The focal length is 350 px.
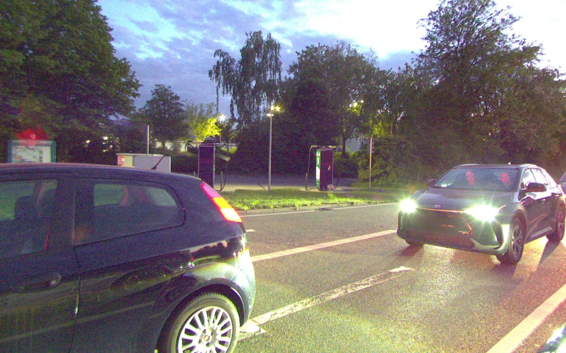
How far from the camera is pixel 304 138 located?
3497 centimetres

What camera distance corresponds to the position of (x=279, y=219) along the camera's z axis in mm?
9898

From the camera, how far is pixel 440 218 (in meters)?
5.84

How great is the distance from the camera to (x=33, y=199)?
2007 mm

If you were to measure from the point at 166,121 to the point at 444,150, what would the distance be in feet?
107

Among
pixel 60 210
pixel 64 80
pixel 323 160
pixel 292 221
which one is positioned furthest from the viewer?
pixel 64 80

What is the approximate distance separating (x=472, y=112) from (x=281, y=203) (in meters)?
26.9

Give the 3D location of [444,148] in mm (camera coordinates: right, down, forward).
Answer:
(12160, -2071, 26662)

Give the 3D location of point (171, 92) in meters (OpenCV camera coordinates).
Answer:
(-14.69, -10.71, 45.77)

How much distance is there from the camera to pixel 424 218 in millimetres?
5933

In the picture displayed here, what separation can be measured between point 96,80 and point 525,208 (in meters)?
21.4

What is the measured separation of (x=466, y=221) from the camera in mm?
5408

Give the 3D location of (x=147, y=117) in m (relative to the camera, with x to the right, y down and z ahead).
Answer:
(-16.79, -7.07, 43.08)

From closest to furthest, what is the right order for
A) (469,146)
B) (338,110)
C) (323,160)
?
1. (323,160)
2. (469,146)
3. (338,110)

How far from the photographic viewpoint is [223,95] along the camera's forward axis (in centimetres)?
3458

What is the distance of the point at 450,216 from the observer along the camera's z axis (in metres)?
5.70

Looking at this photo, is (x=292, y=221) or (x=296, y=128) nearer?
(x=292, y=221)

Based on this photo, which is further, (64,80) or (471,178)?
(64,80)

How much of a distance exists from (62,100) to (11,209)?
24.0 metres

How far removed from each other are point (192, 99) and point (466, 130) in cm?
5318

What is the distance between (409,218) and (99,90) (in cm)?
1932

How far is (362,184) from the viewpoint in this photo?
76.2 ft

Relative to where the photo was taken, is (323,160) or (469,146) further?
(469,146)
